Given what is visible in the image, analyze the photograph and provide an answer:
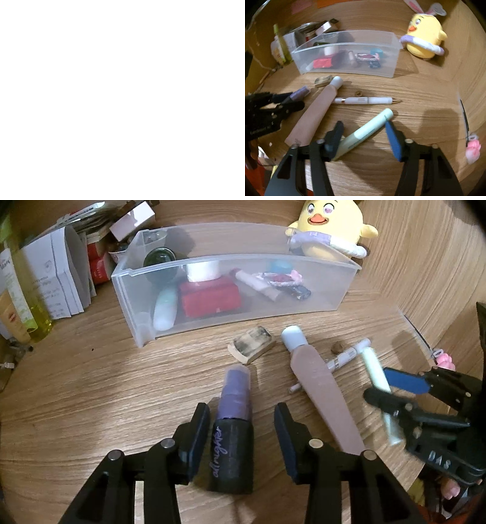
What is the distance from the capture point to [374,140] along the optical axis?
0.114 metres

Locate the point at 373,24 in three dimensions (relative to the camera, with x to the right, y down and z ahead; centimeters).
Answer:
(4.3, -32.0, 29.9)

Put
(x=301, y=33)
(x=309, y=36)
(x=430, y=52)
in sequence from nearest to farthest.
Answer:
(x=430, y=52), (x=301, y=33), (x=309, y=36)

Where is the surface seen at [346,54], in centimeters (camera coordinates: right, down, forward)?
(-3.4, -9.0, 16.3)

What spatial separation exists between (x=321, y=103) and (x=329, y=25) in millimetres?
329

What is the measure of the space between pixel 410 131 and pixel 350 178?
0.103 metres

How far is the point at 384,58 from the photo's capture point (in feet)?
0.516

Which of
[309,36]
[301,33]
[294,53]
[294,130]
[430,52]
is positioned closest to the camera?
[294,130]

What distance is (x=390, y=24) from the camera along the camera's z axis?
0.925 feet

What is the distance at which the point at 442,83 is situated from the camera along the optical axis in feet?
0.598

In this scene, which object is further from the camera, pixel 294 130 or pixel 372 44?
pixel 372 44

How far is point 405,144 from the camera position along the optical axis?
0.233 ft

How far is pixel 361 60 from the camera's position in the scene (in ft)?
0.561

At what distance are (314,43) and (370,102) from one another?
240 millimetres

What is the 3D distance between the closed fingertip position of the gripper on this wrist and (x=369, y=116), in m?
0.016

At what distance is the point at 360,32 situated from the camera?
24.4cm

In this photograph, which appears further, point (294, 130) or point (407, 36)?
point (407, 36)

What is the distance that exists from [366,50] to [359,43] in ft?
0.059

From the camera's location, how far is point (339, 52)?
0.161 meters

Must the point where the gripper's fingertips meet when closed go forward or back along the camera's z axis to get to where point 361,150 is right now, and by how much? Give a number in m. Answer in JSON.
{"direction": "back", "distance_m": 0.024}

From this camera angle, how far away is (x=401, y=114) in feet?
0.445

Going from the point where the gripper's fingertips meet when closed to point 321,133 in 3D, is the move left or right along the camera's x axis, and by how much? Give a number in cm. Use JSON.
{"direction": "left", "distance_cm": 6.2}

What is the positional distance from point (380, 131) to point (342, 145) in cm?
5.4

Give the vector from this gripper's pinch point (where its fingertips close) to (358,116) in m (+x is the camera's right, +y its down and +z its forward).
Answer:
(-0.010, -0.012, 0.008)

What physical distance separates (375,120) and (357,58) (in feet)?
0.402

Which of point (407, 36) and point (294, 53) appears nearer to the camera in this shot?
point (294, 53)

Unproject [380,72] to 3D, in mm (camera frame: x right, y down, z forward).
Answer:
(34, -59, 186)
